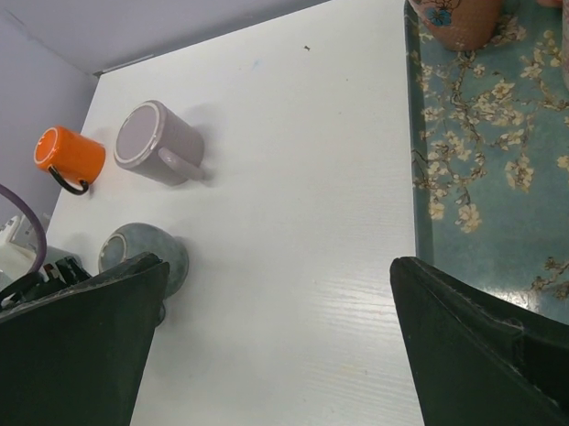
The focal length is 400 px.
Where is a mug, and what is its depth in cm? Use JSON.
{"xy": [70, 156], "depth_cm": 67.0}
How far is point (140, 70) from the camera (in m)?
0.750
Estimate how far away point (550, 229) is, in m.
0.307
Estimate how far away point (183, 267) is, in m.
0.511
